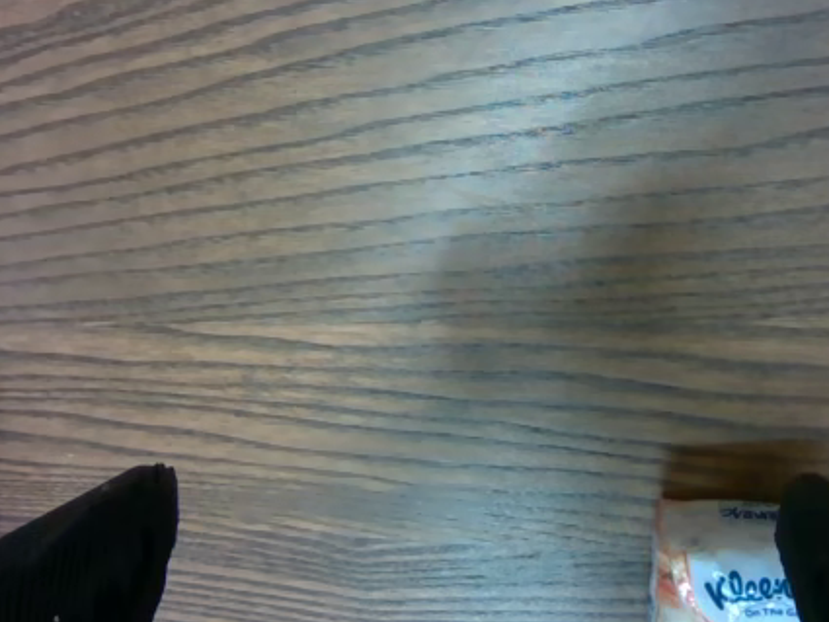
[INFO] distance from fingertips to the tissue pack at pixel (728, 576) (inches): 4
